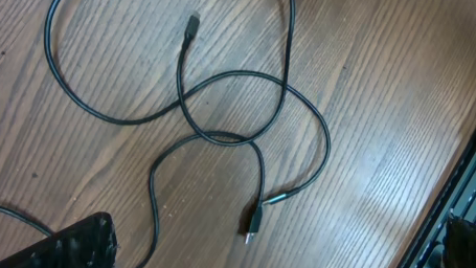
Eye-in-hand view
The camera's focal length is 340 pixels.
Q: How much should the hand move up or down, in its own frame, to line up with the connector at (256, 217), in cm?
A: Down by 19.5 cm.
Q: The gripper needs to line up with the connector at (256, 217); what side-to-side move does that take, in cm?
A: Left by 3.1 cm.
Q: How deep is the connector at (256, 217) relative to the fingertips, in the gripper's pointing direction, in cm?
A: About 21.3 cm.
